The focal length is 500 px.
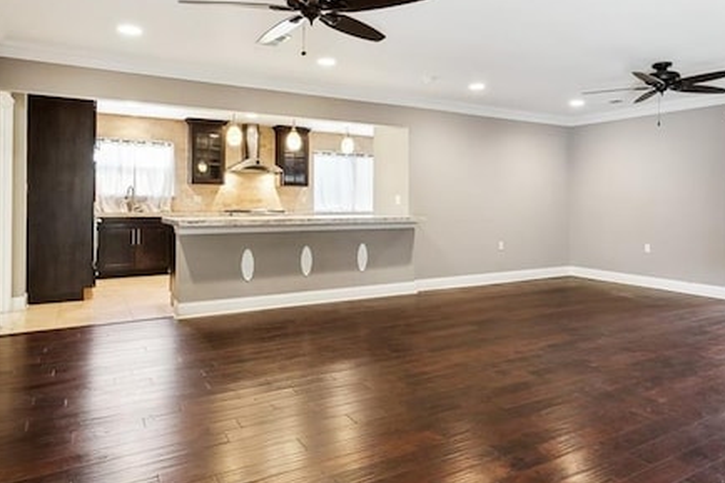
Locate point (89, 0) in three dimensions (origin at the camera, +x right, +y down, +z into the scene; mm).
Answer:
(-1914, -1698, 3476)

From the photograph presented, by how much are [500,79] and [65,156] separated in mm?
5049

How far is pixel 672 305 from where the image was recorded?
5.74 metres

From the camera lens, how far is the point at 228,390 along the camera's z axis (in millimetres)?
3292

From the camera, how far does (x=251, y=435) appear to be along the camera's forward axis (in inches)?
105

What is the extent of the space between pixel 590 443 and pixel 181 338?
336 centimetres

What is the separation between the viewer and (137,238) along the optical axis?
8.08m

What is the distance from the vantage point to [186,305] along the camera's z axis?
525cm

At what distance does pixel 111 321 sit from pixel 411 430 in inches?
145

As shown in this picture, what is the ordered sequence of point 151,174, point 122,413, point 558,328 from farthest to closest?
1. point 151,174
2. point 558,328
3. point 122,413

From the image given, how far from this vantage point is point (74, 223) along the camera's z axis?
19.4 ft

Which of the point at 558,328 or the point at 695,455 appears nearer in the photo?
the point at 695,455

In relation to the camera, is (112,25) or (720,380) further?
(112,25)

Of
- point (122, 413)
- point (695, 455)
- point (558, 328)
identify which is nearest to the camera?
point (695, 455)

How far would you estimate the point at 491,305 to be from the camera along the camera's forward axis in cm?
580

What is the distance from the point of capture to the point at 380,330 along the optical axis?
15.5 ft

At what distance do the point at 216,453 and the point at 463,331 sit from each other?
2.71 m

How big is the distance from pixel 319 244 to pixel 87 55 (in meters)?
3.02

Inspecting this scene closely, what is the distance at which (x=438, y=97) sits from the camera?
21.2 ft

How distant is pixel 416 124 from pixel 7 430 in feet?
17.1

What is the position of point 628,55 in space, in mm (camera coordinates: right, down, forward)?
(2534, -1764, 4483)

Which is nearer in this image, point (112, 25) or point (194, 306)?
point (112, 25)

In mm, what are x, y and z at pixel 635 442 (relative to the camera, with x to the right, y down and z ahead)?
(1363, 989, 2512)
